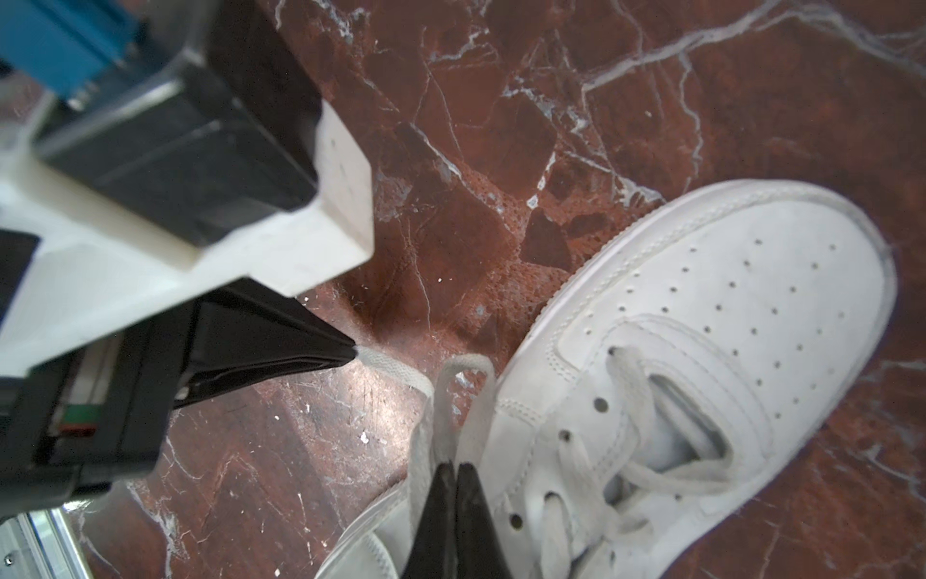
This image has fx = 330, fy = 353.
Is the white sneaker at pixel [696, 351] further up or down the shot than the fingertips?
up
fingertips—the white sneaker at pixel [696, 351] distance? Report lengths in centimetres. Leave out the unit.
7.9
